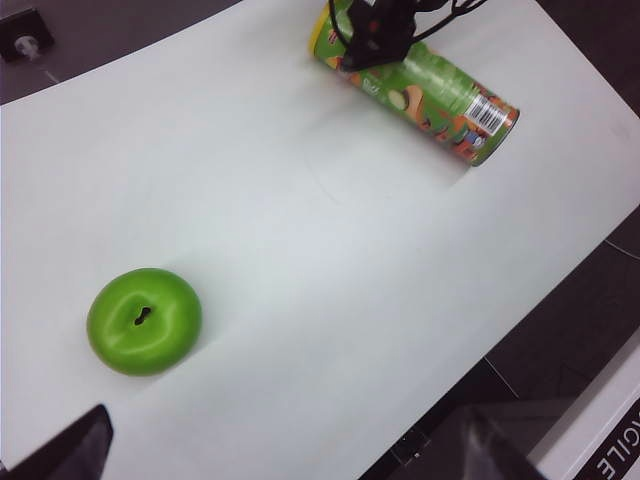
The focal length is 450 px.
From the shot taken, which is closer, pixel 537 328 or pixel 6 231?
pixel 6 231

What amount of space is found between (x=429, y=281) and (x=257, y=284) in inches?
6.54

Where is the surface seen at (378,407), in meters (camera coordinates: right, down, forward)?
(0.044, 0.147, 0.403)

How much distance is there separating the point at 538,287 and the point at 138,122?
42.5 centimetres

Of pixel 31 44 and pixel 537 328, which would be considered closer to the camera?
pixel 31 44

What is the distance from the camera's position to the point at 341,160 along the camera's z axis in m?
0.460

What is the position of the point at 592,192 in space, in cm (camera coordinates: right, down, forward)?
(29.4, -5.4, 50.8)

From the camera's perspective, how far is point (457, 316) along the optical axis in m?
0.439

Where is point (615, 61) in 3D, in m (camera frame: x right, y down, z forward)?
(0.917, -0.575, 1.453)

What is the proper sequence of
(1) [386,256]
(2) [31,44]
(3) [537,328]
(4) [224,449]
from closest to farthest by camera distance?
(4) [224,449], (1) [386,256], (2) [31,44], (3) [537,328]

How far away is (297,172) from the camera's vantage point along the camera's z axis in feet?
1.468

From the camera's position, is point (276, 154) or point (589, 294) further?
point (589, 294)

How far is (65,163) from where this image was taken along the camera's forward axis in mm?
409

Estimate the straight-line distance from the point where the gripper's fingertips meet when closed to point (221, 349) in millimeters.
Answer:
312

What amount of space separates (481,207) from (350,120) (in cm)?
16.5

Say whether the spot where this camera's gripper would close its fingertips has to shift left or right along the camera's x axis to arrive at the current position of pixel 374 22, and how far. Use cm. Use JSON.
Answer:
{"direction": "right", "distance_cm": 4.6}

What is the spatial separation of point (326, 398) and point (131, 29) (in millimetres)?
832

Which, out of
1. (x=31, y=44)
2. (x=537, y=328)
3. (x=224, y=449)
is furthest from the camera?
(x=537, y=328)

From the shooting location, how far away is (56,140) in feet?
1.353

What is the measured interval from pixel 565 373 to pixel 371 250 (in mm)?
935

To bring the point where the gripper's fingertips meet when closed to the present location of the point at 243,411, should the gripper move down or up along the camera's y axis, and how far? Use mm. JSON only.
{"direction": "down", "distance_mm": 105}

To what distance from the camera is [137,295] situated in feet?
1.082

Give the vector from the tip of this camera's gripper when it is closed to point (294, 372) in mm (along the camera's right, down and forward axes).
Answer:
(-20, 77, 302)

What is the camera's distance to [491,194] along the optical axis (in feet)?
1.583

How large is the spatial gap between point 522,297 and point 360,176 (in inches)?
8.00

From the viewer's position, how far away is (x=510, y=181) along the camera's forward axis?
49.2cm

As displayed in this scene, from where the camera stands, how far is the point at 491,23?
546 millimetres
